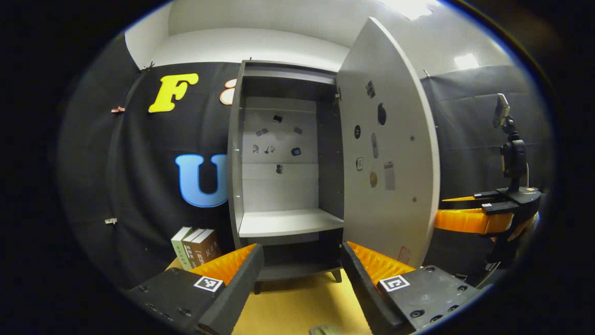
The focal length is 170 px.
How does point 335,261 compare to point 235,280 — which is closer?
point 235,280

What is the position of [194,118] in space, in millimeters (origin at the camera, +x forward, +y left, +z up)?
(773, 587, 318)

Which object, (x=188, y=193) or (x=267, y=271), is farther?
(x=188, y=193)

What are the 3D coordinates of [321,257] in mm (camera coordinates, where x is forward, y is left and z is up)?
(557, -94, -403)

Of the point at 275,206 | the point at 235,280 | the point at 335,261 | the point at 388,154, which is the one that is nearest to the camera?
the point at 235,280

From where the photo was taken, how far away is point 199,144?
77.9cm

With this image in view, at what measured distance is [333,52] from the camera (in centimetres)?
136.5

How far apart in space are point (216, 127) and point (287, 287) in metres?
0.958

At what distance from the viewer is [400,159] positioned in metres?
0.287

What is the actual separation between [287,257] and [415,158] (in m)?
0.590

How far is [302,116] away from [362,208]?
1.968 ft

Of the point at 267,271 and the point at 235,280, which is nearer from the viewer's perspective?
the point at 235,280

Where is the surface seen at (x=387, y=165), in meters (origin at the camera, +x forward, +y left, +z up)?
(0.326, -0.197, 0.006)

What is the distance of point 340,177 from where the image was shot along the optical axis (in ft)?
1.863

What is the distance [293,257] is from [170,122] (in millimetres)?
1005

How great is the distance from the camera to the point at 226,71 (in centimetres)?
87.3

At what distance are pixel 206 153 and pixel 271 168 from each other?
1.266ft

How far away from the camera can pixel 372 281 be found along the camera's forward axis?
7.2 cm

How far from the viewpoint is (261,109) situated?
75.0cm

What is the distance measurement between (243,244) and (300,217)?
0.245m

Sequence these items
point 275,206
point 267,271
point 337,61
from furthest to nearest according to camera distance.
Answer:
point 337,61 > point 275,206 > point 267,271

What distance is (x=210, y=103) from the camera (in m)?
0.818

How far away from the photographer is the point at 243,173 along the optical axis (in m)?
0.709
